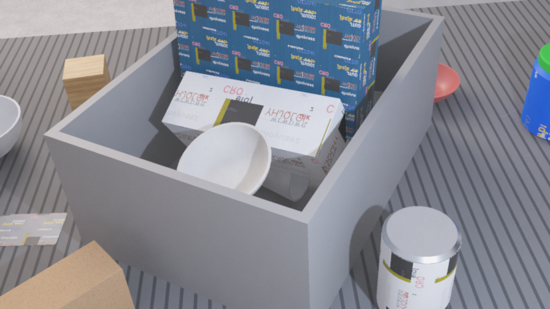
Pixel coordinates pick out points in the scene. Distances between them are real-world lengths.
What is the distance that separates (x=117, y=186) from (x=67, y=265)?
93mm

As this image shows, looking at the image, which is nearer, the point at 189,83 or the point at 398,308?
the point at 398,308

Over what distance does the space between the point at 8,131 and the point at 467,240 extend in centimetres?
60.9

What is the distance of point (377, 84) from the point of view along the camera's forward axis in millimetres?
890

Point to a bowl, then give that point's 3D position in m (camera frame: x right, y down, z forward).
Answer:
(229, 157), at (-0.050, 0.003, 0.692)

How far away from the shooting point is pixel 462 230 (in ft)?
2.421

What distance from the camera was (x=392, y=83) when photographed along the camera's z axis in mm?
680

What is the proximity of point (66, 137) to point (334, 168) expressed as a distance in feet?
0.903

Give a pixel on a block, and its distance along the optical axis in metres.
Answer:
(85, 78), 0.937 metres

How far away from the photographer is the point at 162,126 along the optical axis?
0.812 meters

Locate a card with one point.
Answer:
(30, 228)

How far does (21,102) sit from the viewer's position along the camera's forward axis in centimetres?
100.0

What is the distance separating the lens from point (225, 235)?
0.593 meters

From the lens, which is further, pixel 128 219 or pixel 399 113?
pixel 399 113

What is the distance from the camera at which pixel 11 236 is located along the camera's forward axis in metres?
0.768

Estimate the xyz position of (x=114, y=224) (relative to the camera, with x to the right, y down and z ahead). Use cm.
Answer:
(-17.5, 7.6, 68.2)

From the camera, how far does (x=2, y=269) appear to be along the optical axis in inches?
28.71

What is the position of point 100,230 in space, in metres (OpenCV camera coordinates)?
(-0.197, 0.086, 0.707)

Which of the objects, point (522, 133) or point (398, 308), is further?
point (522, 133)

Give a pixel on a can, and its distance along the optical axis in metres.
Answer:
(417,259), 0.569 metres

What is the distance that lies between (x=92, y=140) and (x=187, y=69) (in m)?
0.151
